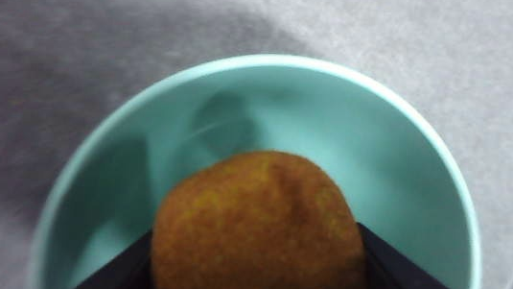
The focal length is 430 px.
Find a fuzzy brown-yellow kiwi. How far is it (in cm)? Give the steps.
Pixel: (258, 248)
Endpoints: (151, 257), (363, 257)
Size in pixels = 363 - 151 = 212 px
True size ~ 4.7 cm
Depth = focal length * true size / size in pixels = 430 * 4.7 / 212 = 9.5 cm
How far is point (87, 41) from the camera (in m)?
0.163
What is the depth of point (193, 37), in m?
0.168
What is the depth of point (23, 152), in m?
0.163
